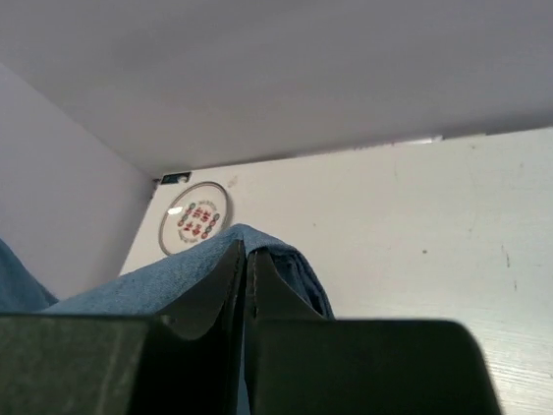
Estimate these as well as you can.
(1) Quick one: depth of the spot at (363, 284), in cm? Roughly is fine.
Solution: 62 centimetres
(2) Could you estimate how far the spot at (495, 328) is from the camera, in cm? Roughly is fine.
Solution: 50 centimetres
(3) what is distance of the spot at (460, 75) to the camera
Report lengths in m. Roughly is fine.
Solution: 0.59 metres
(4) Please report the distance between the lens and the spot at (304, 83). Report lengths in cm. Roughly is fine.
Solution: 67 centimetres
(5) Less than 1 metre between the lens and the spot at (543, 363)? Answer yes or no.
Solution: yes
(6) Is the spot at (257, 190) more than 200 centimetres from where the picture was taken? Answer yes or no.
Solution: no
